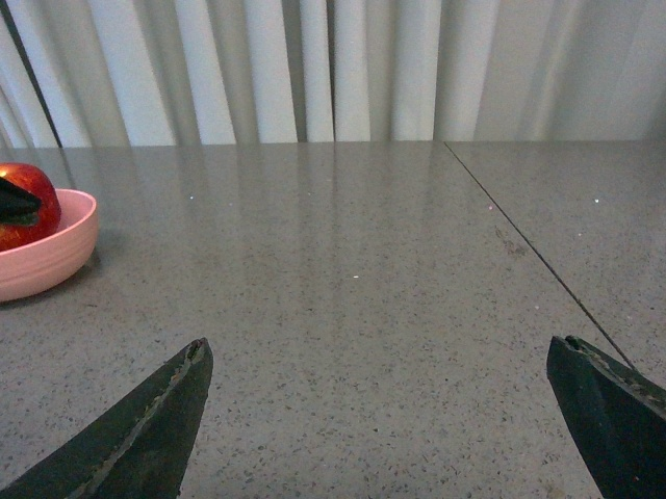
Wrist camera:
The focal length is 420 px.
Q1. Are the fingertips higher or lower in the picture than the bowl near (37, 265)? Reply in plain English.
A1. In the picture, the fingertips appear lower than the bowl near (37, 265).

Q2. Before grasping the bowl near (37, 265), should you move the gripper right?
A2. no

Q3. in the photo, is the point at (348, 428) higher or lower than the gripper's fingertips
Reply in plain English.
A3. The point at (348, 428) is lower in the photo.

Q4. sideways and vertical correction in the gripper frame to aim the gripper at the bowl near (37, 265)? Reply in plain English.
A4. The gripper should go 8.7 in to the left and 3.3 in down.

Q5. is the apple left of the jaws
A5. yes

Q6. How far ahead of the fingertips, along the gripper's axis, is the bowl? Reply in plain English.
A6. 6.9 in in the pointing direction.

